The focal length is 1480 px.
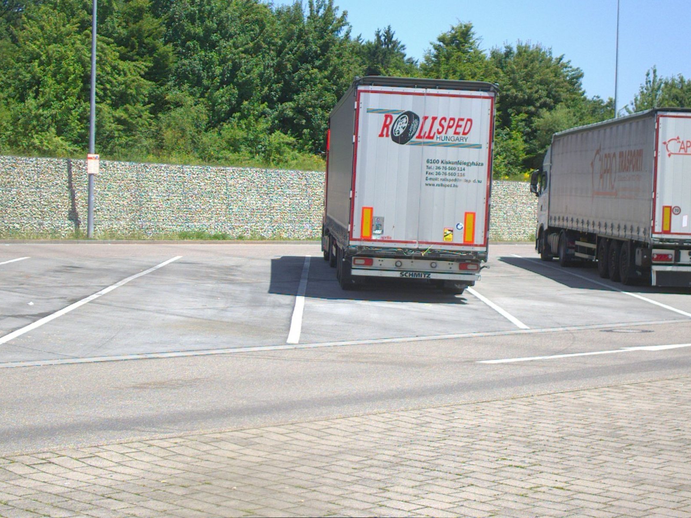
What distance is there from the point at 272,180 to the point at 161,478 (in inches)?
1832

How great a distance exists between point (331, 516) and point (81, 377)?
25.4 feet

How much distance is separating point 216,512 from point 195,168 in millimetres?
45188

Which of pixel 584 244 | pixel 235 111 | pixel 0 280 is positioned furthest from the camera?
pixel 235 111

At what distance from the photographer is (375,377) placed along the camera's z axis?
1466cm

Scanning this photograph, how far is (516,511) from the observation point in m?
7.41

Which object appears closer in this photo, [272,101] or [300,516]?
[300,516]

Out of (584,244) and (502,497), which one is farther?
(584,244)

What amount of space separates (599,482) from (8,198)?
3983 centimetres

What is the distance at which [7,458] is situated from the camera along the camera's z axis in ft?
29.8

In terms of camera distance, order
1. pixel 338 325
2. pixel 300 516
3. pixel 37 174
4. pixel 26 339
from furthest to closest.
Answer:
pixel 37 174 > pixel 338 325 > pixel 26 339 > pixel 300 516

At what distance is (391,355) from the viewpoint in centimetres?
1740

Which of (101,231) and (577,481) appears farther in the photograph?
(101,231)

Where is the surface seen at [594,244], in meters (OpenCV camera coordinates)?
(6.88, -0.39, 41.00)

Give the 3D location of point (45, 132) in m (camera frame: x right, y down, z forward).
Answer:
(-10.25, -4.29, 50.43)

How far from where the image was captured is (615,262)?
3772 cm

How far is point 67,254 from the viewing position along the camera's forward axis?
38259 millimetres

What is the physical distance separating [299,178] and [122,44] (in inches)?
322

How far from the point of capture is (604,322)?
79.3 feet

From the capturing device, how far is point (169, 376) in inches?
573

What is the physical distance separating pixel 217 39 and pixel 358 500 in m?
50.7

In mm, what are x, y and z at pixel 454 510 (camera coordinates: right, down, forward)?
(540, 1238, 7328)

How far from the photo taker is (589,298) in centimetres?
2941
